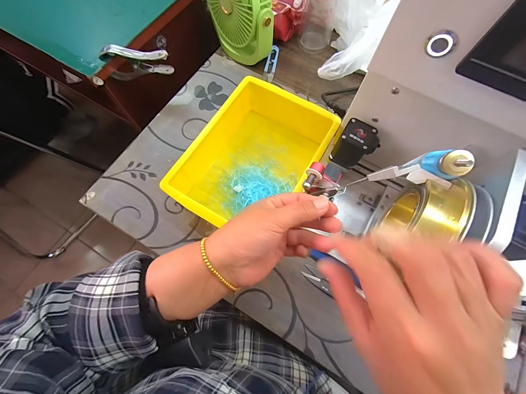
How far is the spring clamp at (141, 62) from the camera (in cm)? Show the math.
Endpoints: (101, 60), (174, 68)
Actual size ≈ 13.4 cm
Size in pixels = √((174 − 101)² + (68 − 60)²) = 73 px
Focal length ≈ 230 px
Distance from the camera = focal length × actual size ÷ size in pixels = 230 × 13.4 ÷ 73 = 42.2 cm
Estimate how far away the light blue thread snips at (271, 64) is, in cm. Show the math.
Endpoints: (275, 45), (266, 81)
Actual size ≈ 8.1 cm
Size in pixels = √((275 − 266)² + (81 − 45)²) = 37 px
Distance from the camera = focal length × actual size ÷ size in pixels = 230 × 8.1 ÷ 37 = 50.4 cm
